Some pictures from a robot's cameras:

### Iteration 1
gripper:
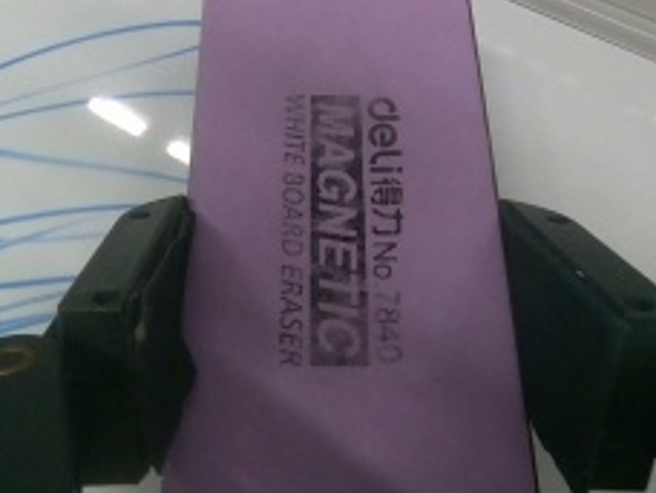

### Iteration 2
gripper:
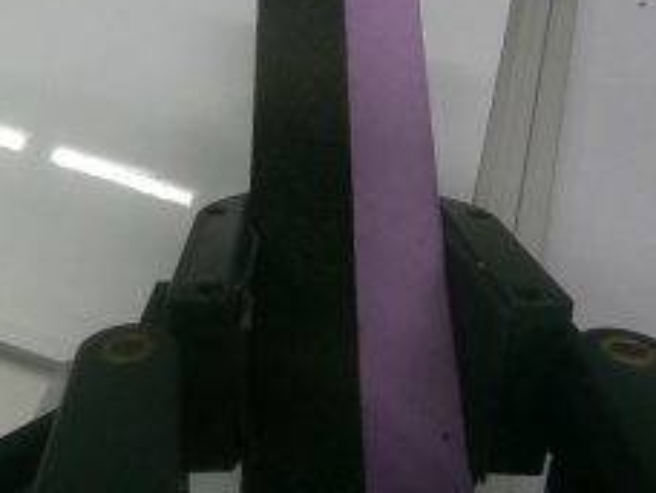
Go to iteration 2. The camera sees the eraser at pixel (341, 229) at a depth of 9 centimetres.
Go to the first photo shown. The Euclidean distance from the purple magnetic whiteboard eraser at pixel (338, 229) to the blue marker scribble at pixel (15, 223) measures 8 centimetres.
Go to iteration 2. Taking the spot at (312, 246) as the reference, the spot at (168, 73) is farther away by 7 centimetres.
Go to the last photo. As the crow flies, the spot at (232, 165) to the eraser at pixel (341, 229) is 7 centimetres.
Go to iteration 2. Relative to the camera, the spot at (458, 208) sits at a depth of 10 centimetres.
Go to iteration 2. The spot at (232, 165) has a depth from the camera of 15 centimetres.
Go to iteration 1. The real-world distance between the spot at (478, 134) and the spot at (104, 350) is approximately 6 centimetres.
